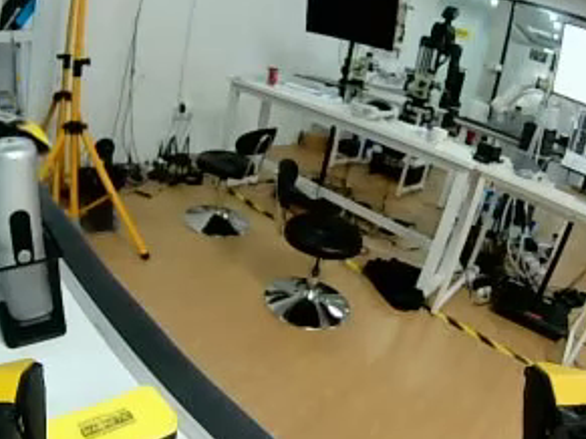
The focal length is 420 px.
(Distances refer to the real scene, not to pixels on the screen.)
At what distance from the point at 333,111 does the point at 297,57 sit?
177.1 centimetres

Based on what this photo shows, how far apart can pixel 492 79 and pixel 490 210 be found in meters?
3.516

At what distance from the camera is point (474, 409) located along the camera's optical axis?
1.388 meters

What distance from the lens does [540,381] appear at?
3.29 inches

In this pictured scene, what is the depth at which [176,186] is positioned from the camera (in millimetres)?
2722

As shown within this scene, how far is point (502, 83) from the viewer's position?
16.577 ft

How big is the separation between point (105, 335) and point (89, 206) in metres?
1.681

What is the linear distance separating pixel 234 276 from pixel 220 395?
1585 millimetres

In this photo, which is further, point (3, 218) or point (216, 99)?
point (216, 99)

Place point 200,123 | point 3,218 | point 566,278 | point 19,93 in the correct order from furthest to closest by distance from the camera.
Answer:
point 200,123
point 566,278
point 19,93
point 3,218

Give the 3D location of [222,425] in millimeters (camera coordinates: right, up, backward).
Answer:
(-61, -184, -342)

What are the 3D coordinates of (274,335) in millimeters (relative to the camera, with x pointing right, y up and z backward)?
(-70, -458, -1634)

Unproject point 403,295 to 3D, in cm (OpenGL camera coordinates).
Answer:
(52.2, -36.1, -194.5)

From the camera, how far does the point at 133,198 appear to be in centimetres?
243.4

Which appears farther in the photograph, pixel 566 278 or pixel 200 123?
pixel 200 123

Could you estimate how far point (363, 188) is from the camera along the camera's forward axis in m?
3.407

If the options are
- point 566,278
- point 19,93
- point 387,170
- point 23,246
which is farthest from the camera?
point 387,170

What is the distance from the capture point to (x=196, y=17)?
2.688 metres

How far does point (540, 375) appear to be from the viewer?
8.4cm

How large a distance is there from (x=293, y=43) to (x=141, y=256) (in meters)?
2.440

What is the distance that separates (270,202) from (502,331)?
64.77 inches

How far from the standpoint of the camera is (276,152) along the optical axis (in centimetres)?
382.3

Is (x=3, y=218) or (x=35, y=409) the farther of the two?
(x=3, y=218)
